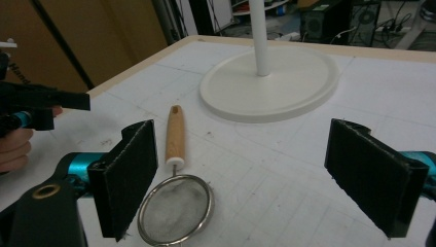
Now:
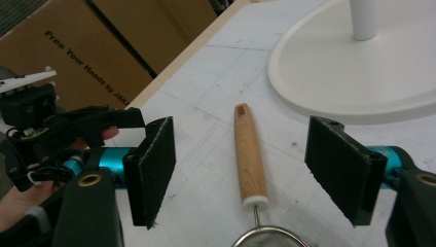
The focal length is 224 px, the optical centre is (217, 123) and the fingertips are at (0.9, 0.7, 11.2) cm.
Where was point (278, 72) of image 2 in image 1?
[207, 89]
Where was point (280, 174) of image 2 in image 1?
[195, 150]
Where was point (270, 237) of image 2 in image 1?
[182, 183]
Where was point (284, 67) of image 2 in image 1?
[211, 86]
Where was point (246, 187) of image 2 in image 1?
[170, 152]
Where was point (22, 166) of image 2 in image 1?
out of view
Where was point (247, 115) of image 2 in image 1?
[179, 113]
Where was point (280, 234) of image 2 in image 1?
[189, 179]
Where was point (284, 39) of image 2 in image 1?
[215, 69]
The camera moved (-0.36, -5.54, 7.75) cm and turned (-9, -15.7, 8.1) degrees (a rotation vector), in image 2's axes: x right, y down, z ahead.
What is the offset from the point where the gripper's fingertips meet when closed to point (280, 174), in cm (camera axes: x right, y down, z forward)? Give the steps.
In image 1: (195, 150)
Lens distortion: small
With the camera's turn undone = (195, 150) rotated by (9, 15.7, -8.1) degrees = (258, 113)
Disparity in y = 113 - 174 = -61 px
Pixels from centre = 113 - 123 = -10 px
Depth = (focal length × move down - pixels from centre × move ahead) / disparity = (224 × (-5.54) - (-10) × 7.75) / (-61) = (-1240.96 - (-77.5)) / (-61) = -1163.46 / (-61) = 19.1 cm
Right of the camera = (x - centre x) × depth / focal length = (280 - 217) × 19.1 / 224 = 5.4 cm
Down from the camera = (y - centre y) × depth / focal length = (174 - 123) × 19.1 / 224 = 4.3 cm
From the fingertips = (right, down, depth) - fingertips = (5.4, 4.3, 19.1) - (0.9, 0.7, 11.2) = (4.5, 3.6, 7.9) cm
Would the fingertips close on that exact spot? no
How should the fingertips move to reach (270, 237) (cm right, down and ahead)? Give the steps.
In image 1: (182, 183)
Lens distortion: small
With the camera's turn undone = (182, 183) rotated by (9, 15.7, -8.1) degrees = (250, 146)
Disparity in y = 146 - 237 = -91 px
Pixels from centre = 146 - 123 = 23 px
Depth = (focal length × move down - pixels from centre × move ahead) / disparity = (224 × (-5.54) - 23 × 7.75) / (-91) = (-1240.96 - 178.25) / (-91) = -1419.21 / (-91) = 15.6 cm
Right of the camera = (x - centre x) × depth / focal length = (270 - 217) × 15.6 / 224 = 3.7 cm
Down from the camera = (y - centre y) × depth / focal length = (237 - 123) × 15.6 / 224 = 7.9 cm
From the fingertips = (right, down, depth) - fingertips = (3.7, 7.9, 15.6) - (0.9, 0.7, 11.2) = (2.8, 7.2, 4.4) cm
Would the fingertips close on that exact spot? no
